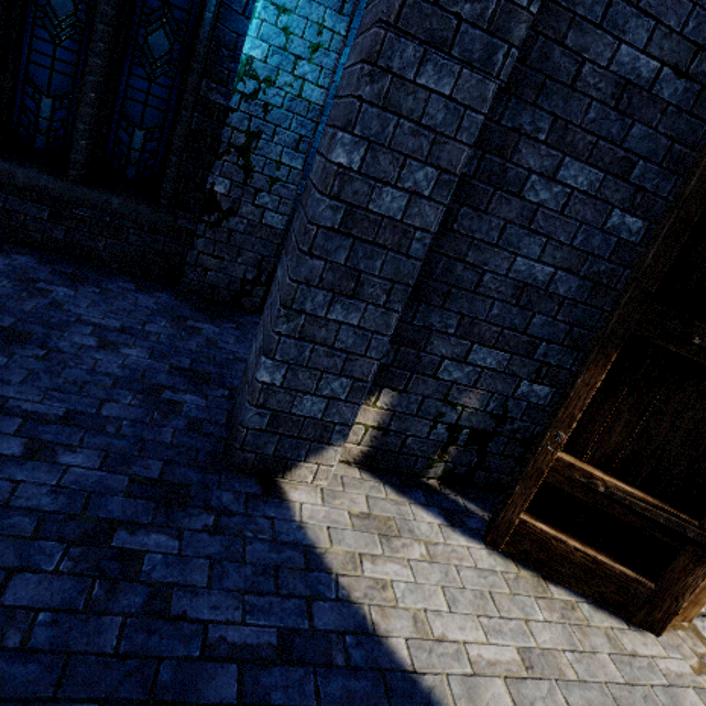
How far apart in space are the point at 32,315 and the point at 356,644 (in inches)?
152

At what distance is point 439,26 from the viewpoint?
2.50m

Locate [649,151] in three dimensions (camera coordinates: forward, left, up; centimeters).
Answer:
(334, -212, 145)

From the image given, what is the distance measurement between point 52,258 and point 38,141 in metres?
1.38

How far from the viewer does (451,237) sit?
338 centimetres

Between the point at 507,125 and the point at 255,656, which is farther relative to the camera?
the point at 507,125

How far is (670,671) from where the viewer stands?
3.45 meters

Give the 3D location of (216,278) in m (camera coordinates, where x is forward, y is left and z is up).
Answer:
(5.95, 1.68, 0.94)

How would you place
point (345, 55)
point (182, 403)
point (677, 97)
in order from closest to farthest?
point (677, 97) < point (182, 403) < point (345, 55)

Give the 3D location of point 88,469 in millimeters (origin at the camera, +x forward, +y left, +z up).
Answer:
(3136, 1653, -716)

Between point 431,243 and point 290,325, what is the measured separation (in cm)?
115

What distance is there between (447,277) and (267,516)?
81.5 inches

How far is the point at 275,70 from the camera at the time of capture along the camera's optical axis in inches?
197

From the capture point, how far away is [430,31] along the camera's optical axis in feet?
8.22

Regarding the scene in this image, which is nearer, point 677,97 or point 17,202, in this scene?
point 677,97

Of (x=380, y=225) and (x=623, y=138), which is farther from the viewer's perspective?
(x=623, y=138)

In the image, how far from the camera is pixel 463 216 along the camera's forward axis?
332 centimetres

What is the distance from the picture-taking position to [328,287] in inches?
121

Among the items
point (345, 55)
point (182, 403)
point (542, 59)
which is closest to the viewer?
point (542, 59)

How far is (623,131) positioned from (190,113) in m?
4.36

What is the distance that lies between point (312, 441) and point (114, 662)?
5.54ft

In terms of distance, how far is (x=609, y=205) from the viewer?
11.4 ft

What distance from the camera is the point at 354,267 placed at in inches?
120
